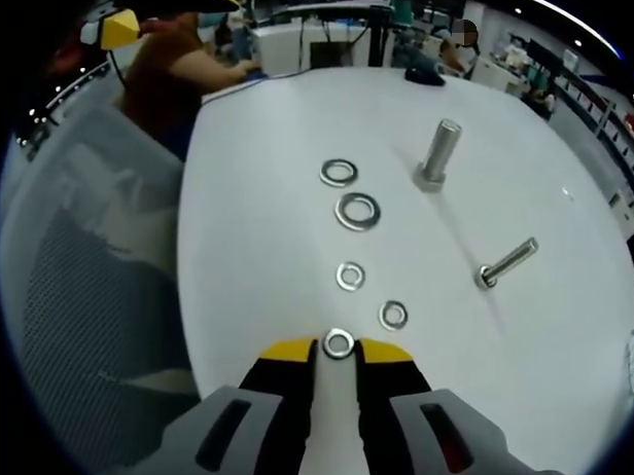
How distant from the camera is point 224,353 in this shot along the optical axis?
4.64 inches

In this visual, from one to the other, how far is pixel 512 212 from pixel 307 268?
0.225 meters

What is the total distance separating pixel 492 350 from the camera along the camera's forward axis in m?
0.104

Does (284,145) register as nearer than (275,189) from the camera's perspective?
No

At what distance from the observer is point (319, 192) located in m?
0.181

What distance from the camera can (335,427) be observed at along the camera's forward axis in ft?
0.303

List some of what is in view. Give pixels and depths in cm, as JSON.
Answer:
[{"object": "small bolt", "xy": [507, 263], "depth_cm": 10.3}, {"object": "large bolt", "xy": [441, 152], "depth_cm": 14.8}]

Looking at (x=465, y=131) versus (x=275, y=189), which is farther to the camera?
(x=465, y=131)

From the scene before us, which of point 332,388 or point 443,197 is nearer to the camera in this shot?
point 332,388

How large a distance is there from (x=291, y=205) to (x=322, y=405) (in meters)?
0.147

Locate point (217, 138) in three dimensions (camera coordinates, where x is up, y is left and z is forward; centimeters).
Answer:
(12.9, 12.9, 24.2)

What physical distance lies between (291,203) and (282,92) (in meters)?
0.257

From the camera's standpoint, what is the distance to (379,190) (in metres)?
0.181

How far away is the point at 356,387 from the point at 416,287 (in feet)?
0.252

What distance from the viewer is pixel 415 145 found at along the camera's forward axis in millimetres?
217

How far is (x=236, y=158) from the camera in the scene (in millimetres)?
213

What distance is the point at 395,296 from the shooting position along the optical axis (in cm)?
13.3

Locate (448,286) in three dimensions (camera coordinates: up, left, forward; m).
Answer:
(-0.035, -0.094, 0.134)
